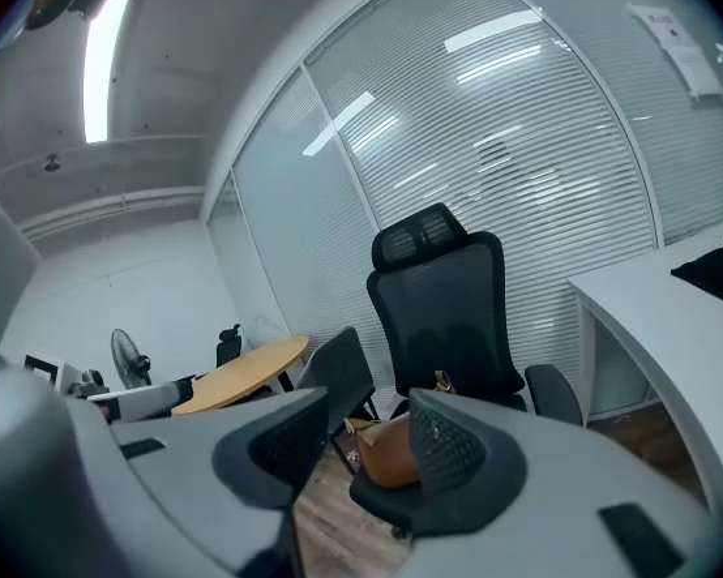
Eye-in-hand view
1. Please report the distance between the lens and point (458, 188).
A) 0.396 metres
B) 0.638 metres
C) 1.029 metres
B)
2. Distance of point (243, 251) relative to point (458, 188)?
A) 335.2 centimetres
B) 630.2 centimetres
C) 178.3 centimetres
C)
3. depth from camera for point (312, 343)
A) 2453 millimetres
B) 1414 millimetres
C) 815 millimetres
B)
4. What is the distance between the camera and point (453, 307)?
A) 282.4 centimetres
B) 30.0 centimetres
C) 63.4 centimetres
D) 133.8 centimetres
C)
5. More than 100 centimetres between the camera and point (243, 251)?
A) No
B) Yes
B)
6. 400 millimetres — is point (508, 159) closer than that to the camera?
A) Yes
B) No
B)
